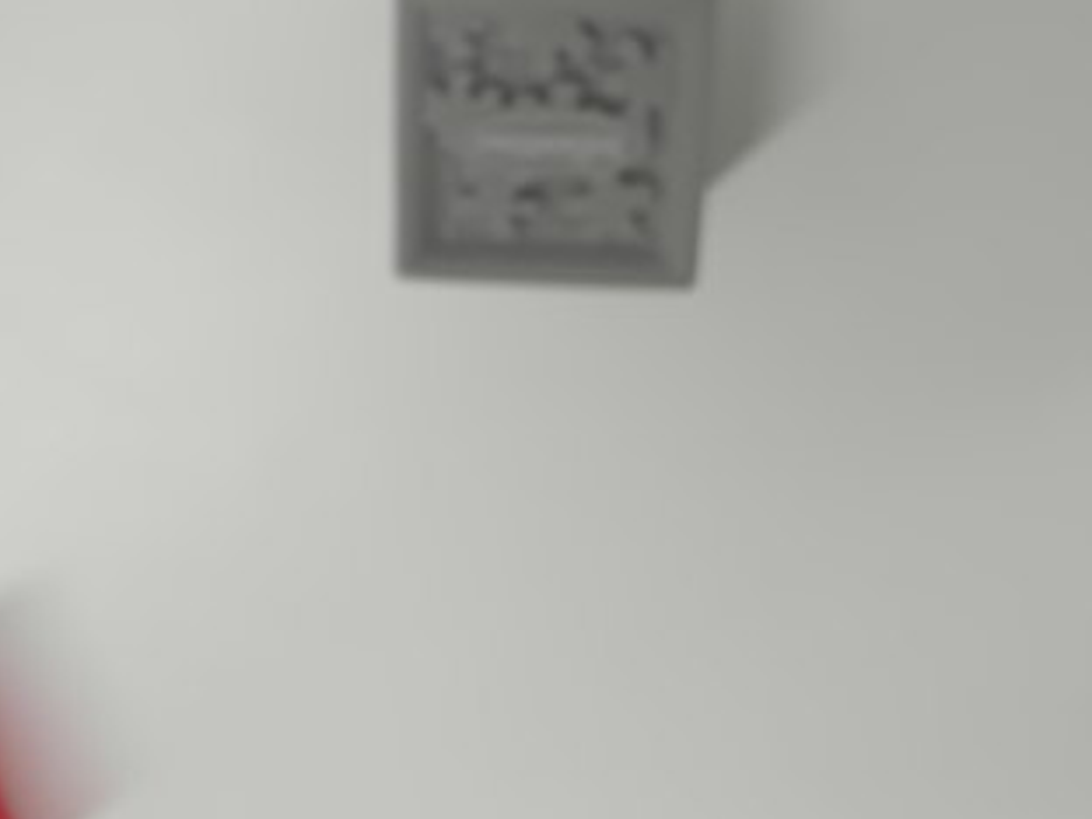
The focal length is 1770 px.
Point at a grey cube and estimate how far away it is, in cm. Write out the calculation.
Location: (547, 68)
Edges: (399, 111), (704, 122)
Apparent size = √((704 - 399)² + (122 - 111)²) = 305 px
Actual size ≈ 5.3 cm
Distance = focal length · actual size / apparent size = 1770 · 5.3 / 305 = 30.8 cm
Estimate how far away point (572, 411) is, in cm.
37.7
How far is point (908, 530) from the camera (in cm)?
38.4
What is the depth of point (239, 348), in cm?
37.4
